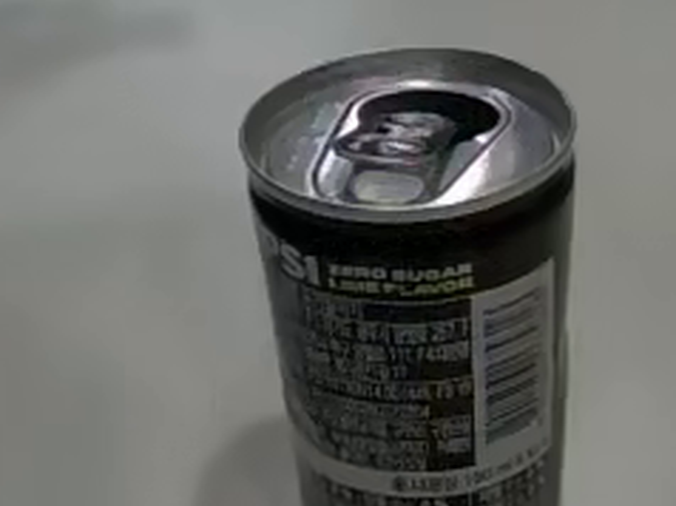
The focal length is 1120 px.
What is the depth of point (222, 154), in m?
0.363
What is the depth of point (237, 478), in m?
0.245
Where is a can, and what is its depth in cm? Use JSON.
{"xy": [416, 257], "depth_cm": 15.4}
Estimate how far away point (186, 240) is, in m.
0.322
